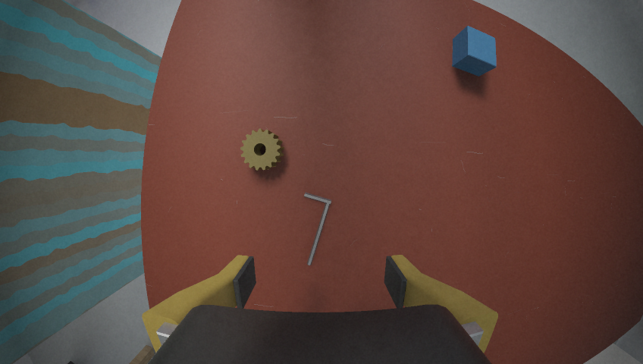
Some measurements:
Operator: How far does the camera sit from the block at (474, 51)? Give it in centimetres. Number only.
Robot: 18.2
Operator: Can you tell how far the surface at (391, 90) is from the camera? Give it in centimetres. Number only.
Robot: 22.1
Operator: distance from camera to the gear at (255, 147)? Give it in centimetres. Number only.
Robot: 21.0
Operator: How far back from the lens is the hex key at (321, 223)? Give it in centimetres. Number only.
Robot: 22.8
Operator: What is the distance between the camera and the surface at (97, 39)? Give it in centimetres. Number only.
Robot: 31.2
